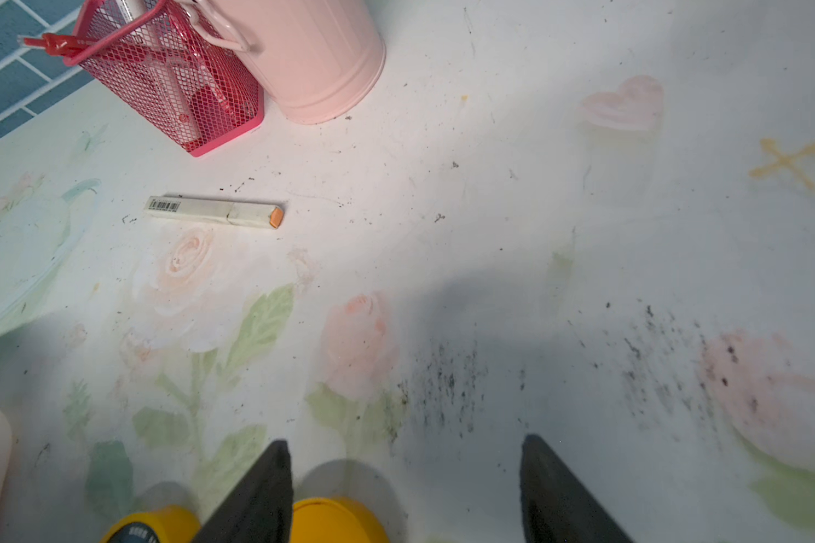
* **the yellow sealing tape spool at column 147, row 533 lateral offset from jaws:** 11 cm left
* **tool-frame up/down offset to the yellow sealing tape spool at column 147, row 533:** 10 cm down
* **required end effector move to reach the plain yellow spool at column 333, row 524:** 2 cm left, 7 cm down, 2 cm forward
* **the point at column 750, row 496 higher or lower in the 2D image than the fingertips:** lower
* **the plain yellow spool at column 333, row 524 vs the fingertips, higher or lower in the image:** lower
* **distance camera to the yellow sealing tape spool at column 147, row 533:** 17 cm
